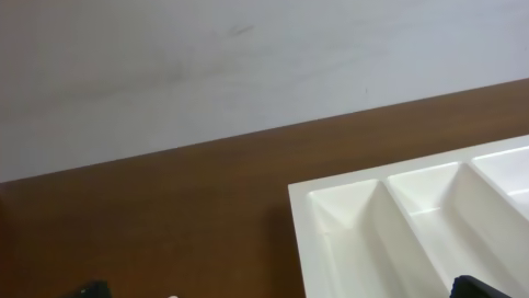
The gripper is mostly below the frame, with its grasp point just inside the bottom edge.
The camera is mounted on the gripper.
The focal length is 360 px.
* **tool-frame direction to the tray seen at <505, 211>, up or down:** Down
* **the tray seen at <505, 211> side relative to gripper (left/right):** Right
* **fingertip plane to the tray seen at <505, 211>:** 17.0cm
